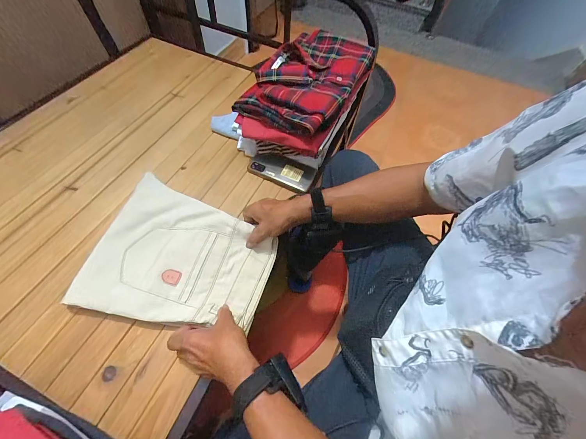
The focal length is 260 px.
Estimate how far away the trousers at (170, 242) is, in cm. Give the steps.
Edges: (92, 250), (248, 331)
Physical size ≈ 33.7 cm
Size in the image = √((248 − 92)² + (331 − 250)²) = 176 px
Depth = focal length × physical size ÷ size in the image = 260 × 33.7 ÷ 176 = 49.8 cm
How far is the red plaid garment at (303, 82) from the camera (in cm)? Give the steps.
Edges: (330, 33), (278, 129)
Physical size ≈ 26.1 cm
Size in the image = √((330 − 278)² + (129 − 33)²) = 109 px
Depth = focal length × physical size ÷ size in the image = 260 × 26.1 ÷ 109 = 62.3 cm
